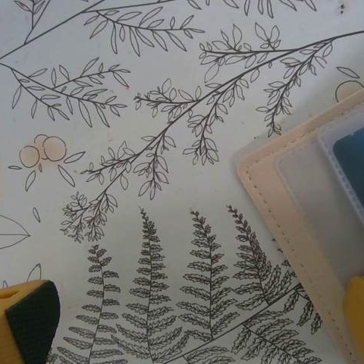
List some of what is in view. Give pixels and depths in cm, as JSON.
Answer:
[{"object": "tan card holder", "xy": [296, 227], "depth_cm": 9.6}]

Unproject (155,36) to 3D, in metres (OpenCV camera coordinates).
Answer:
(-0.009, -0.050, 0.101)

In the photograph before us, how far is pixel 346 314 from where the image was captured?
3.61 inches

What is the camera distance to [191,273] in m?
0.104

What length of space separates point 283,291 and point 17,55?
127 millimetres

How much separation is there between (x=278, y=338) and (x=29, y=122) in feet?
0.385

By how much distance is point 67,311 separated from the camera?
11.4 cm

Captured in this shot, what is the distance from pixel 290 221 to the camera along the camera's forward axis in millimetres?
97

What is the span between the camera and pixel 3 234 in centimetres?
11.7

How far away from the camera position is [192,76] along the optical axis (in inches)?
3.93

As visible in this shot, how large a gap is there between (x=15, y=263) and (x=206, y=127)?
89mm

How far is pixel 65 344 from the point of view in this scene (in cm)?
11.5

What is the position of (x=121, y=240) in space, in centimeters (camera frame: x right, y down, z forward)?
(-2.2, 2.1, 10.8)

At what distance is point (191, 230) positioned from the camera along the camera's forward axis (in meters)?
0.103

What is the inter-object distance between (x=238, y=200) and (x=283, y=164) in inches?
0.75
